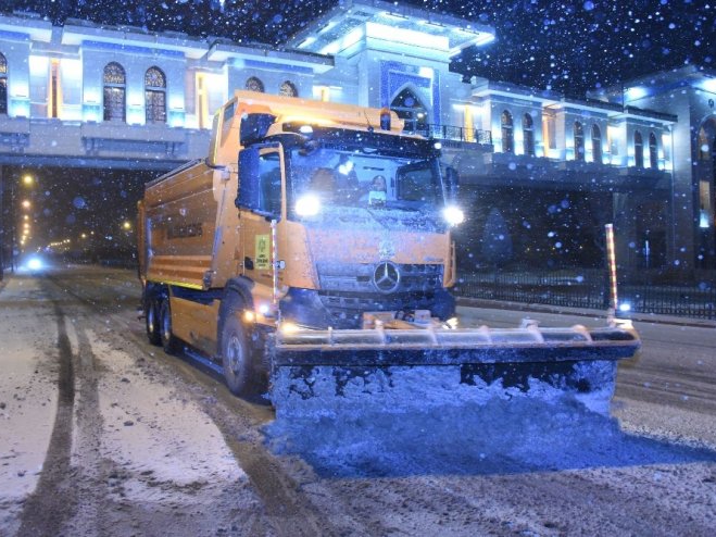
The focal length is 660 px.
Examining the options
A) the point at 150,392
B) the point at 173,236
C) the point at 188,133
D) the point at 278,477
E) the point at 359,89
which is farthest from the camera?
the point at 359,89

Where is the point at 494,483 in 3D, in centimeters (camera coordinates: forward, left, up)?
(478, -99, -155)

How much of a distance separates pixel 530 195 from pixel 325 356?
141 ft

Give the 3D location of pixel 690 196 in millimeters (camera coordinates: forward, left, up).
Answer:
(47667, -23951, 5205)

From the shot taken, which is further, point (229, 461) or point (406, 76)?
point (406, 76)

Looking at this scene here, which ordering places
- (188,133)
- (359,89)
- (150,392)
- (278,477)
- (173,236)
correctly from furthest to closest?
(359,89)
(188,133)
(173,236)
(150,392)
(278,477)

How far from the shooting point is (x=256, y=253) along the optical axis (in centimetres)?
734

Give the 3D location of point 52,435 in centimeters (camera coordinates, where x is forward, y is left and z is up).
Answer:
(632, 291, -159)

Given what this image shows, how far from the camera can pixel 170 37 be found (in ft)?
100

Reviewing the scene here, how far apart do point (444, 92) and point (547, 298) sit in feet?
58.3

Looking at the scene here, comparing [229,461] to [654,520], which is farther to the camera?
[229,461]

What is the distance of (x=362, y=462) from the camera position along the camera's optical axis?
5.30 meters

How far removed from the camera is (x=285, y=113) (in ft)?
27.6

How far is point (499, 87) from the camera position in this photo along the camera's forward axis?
40149 mm

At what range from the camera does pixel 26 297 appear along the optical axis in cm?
2820

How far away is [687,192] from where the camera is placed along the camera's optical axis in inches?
1884

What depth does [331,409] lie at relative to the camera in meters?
6.00

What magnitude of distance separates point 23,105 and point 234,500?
28641 millimetres

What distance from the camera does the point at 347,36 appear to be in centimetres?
3556

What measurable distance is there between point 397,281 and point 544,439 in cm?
219

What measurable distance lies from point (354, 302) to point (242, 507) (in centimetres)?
277

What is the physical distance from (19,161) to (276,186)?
2603cm

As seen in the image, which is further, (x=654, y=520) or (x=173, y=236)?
(x=173, y=236)
